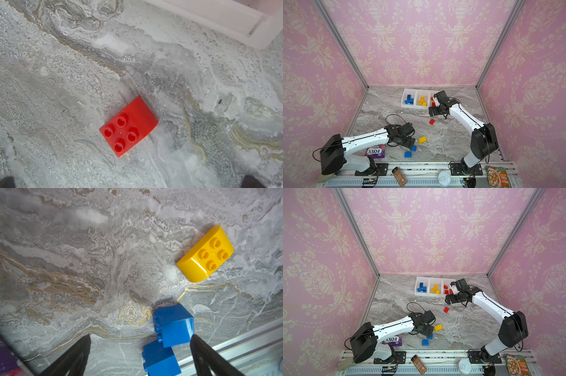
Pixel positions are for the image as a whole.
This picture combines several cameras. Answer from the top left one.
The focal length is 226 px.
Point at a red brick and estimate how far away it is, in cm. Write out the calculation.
Position in the image: (128, 125)
Opposite edges: (108, 144), (150, 109)
Apparent span = √((150 - 108)² + (144 - 109)²) = 55 px
Physical span ≈ 5.1 cm
Distance = focal length · physical span / apparent span = 226 · 5.1 / 55 = 21.0 cm
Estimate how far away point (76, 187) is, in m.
0.241
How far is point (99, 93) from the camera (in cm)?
23.8
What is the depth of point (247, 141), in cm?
21.0
